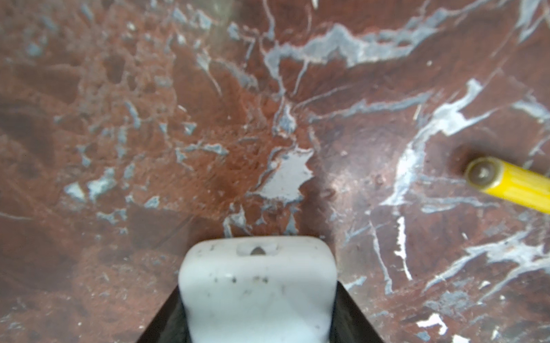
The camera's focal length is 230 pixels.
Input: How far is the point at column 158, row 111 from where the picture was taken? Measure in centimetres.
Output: 6.5 cm
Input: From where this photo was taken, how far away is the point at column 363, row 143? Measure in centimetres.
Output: 7.4 cm
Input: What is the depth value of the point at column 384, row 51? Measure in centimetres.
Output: 6.3 cm
